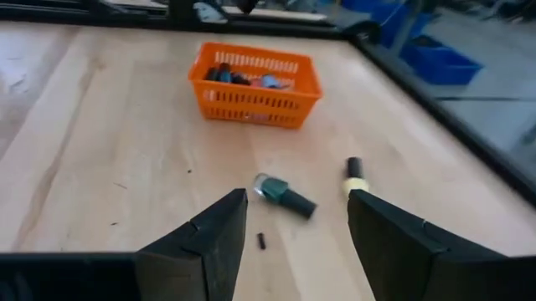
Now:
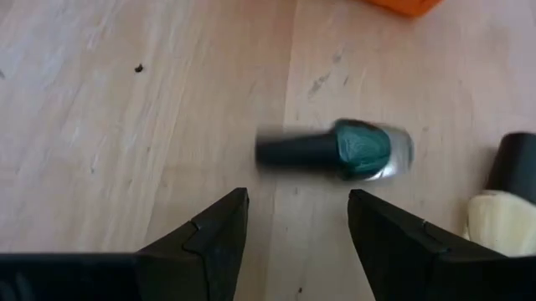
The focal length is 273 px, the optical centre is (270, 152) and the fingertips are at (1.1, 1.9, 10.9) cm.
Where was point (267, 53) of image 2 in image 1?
[243, 154]
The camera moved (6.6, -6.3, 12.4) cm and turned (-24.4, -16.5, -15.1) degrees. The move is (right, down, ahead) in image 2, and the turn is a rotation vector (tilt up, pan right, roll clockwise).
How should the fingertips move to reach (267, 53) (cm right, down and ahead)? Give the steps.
Same point in image 1: (243, 154)
Lens distortion: small
Corrected for the turn = (243, 154) rotated by (24.4, 16.5, 15.1) degrees = (341, 33)
Parallax in x = 341 − 267 = 74 px
Pixels from centre = 341 − 270 = 71 px
Depth = (focal length × move right − pixels from centre × move ahead) / parallax = (273 × 6.6 − 71 × 12.4) / 74 = (1801.8 − 880.4) / 74 = 921.4 / 74 = 12.5 cm
Right of the camera = (x − centre x) × depth / focal length = (267 − 270) × 12.5 / 273 = -0.1 cm
Down from the camera = (y − centre y) × depth / focal length = (53 − 152) × 12.5 / 273 = -4.5 cm
Offset = (right, down, depth) − fingertips = (-0.1, -4.5, 12.5) − (1.1, 1.9, 10.9) = (-1.2, -6.4, 1.6) cm
Between the fingers? no
